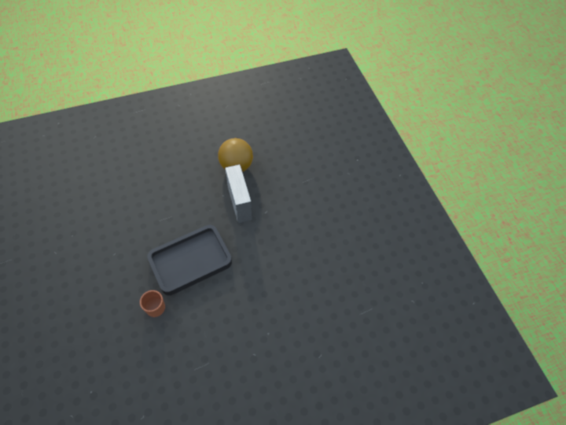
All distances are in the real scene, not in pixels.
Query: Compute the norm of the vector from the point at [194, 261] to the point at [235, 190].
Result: 14.1 cm
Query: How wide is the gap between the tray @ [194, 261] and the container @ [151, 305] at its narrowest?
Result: 1.0 cm
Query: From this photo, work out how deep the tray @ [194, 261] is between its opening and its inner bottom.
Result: 1.1 cm
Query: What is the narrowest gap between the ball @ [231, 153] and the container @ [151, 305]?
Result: 26.3 cm
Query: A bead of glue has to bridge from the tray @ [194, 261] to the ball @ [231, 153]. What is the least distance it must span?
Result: 11.5 cm
